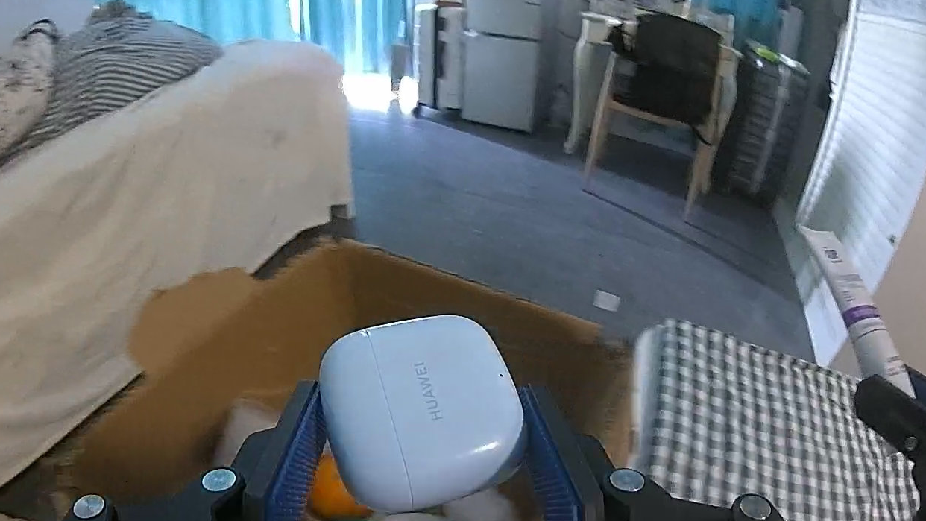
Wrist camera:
Question: How far from the checked counter at x=775, y=437 is the cardboard box at x=439, y=288? (Unit: mm)
Answer: 346 mm

Question: check: width of the earbud case at x=423, y=411 < 19 mm? (yes/no)
Answer: No

